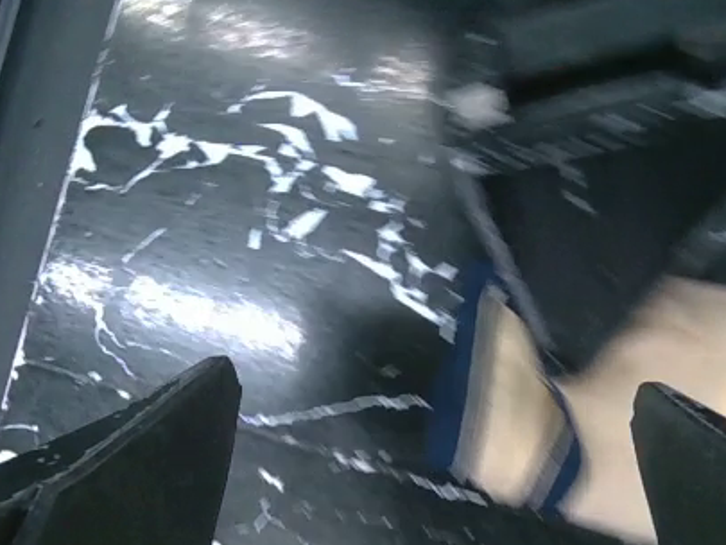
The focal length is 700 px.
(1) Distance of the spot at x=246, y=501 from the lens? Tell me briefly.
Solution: Seen from the camera, the spot at x=246, y=501 lies at a depth of 22.9 cm.
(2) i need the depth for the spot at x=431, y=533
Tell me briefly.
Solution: The camera sees the spot at x=431, y=533 at a depth of 22.4 cm.
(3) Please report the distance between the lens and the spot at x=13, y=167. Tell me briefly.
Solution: The z-distance from the camera to the spot at x=13, y=167 is 24.2 cm.
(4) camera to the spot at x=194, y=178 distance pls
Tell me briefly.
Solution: The estimated depth of the spot at x=194, y=178 from the camera is 23.4 cm.
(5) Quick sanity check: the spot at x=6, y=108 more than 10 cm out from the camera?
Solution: Yes.
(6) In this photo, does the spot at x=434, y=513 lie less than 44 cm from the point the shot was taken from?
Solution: Yes.
